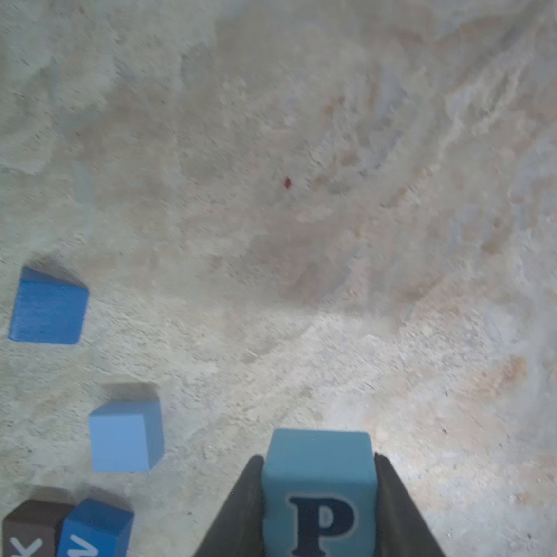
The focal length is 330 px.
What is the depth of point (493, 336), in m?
0.16
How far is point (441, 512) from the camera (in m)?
0.17
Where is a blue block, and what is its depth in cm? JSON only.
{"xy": [320, 474], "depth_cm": 7.7}
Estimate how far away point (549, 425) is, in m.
0.16
